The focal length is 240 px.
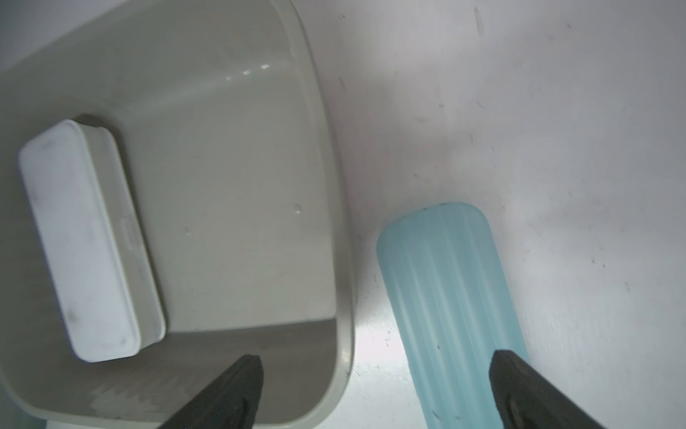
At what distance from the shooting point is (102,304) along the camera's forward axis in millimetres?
211

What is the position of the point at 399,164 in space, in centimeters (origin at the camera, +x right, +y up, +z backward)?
(3.6, 3.7, -17.5)

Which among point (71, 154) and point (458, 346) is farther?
point (71, 154)

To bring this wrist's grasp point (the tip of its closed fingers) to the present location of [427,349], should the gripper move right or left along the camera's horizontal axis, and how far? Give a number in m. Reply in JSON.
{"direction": "right", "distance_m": 0.053}

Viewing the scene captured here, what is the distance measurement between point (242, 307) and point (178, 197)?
11.2cm

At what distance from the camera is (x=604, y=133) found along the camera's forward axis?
0.144m

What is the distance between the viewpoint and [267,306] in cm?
20.9

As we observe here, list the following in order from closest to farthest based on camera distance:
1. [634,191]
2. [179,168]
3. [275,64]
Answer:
1. [634,191]
2. [275,64]
3. [179,168]

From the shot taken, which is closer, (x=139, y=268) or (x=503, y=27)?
(x=503, y=27)

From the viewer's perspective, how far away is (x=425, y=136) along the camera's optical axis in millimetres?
169

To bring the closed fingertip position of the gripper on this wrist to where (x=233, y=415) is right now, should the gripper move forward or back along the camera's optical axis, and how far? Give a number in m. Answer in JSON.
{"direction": "back", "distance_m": 0.019}

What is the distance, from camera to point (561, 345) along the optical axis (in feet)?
0.517

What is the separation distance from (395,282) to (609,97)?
0.168m

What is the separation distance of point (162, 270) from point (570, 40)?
1.179ft

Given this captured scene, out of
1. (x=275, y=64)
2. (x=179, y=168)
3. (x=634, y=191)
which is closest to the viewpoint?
(x=634, y=191)

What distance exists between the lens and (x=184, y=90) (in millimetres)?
208

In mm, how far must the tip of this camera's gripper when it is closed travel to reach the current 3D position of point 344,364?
35

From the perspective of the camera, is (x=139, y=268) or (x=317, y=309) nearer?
(x=317, y=309)

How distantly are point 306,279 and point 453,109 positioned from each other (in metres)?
0.161

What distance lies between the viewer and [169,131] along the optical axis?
21.9cm

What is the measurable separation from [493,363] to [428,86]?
15.6cm

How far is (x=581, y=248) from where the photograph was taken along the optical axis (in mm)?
151

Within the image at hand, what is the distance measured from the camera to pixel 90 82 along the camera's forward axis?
0.605 feet

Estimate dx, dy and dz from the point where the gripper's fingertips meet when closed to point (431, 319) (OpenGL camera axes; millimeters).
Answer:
(55, -17, -82)

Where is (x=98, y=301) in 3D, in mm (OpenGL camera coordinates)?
(-222, -67, -211)

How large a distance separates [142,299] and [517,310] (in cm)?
31.0

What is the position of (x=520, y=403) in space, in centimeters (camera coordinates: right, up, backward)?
(5.2, -5.2, -7.3)
